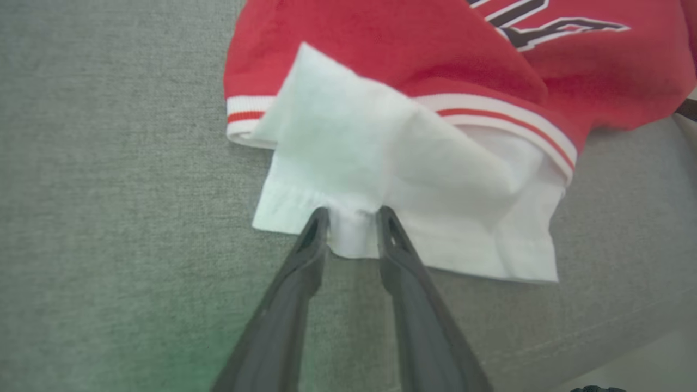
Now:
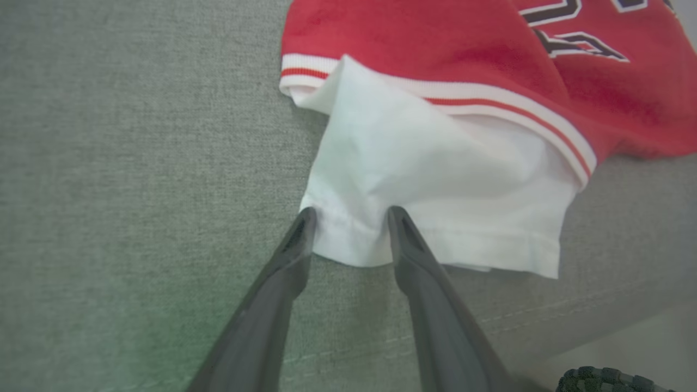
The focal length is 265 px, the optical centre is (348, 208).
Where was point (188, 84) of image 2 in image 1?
[116, 131]
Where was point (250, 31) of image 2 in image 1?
[190, 68]
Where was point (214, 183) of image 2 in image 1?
[138, 240]
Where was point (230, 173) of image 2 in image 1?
[156, 227]
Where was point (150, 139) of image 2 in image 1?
[71, 194]
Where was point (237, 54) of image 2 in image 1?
[172, 94]
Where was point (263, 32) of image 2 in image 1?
[204, 68]
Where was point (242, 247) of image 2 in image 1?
[168, 309]
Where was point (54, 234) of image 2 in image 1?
out of view
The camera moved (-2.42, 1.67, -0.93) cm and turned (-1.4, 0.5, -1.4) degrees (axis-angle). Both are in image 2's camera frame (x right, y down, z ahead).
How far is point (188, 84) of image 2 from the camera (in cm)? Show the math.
Same point in image 1: (116, 131)
Lens distortion: too large to triangulate
Estimated depth: about 10.6 cm
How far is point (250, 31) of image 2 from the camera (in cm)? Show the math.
Same point in image 1: (190, 68)
Lens distortion: small
Without the rotation = (190, 68) rotated by (1.4, -0.5, 1.4) degrees = (188, 55)
Parallax in x = 188 - 250 = -62 px
Pixels from centre = 188 - 348 = -160 px
Depth = (focal length * move right - pixels from centre * move ahead) / parallax = (265 * (-2.42) - (-160) * (-0.93)) / (-62) = (-641.3 - 148.8) / (-62) = -790.1 / (-62) = 12.7 cm
